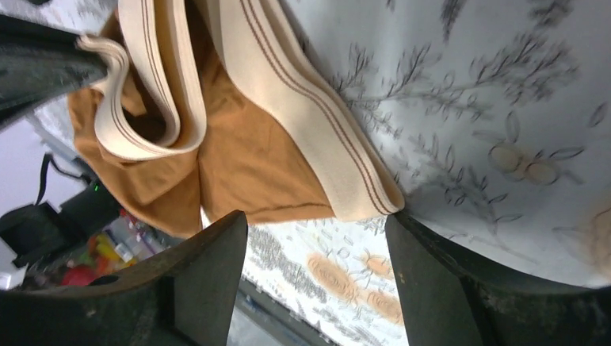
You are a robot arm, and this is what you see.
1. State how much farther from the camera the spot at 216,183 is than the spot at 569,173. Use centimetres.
13.1 cm
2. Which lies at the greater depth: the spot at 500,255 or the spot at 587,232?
the spot at 500,255
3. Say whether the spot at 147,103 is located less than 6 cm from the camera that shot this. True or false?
false
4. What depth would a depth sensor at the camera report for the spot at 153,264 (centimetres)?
8.8 cm
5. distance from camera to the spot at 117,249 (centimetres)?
92.9 cm
